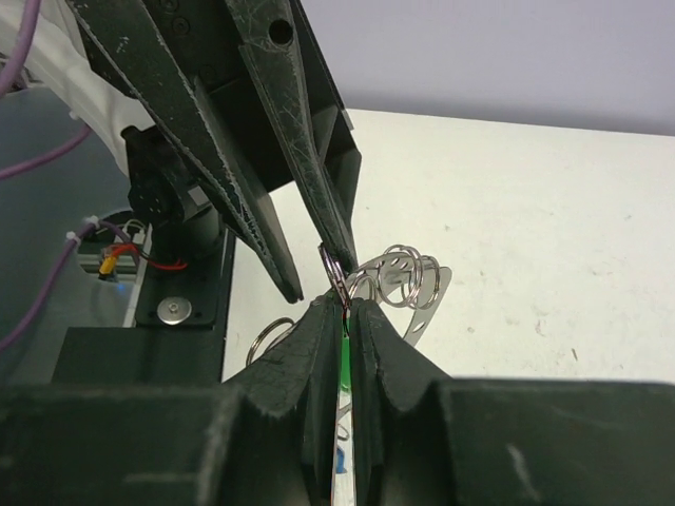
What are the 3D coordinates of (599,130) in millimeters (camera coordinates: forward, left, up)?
(728, -429, 201)

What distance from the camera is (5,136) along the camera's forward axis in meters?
0.544

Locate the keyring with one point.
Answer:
(415, 283)

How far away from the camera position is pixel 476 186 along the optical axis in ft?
1.958

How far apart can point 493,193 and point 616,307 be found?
0.657ft

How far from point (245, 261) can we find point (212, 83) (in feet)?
1.086

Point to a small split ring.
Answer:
(334,272)

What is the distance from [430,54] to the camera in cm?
62.9

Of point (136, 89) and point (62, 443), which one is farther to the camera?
point (136, 89)

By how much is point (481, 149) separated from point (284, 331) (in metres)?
0.404

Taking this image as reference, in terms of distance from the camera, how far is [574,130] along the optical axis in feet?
2.344

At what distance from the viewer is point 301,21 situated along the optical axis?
6.70 inches

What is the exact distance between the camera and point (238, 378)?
82 mm

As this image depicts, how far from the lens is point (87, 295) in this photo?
429 mm

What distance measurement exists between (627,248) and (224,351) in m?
0.500

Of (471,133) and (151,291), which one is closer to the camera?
(151,291)

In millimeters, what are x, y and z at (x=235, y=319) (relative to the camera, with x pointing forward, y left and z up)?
(434, 95, -63)

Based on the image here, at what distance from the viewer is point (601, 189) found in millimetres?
631

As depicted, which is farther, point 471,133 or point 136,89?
point 471,133
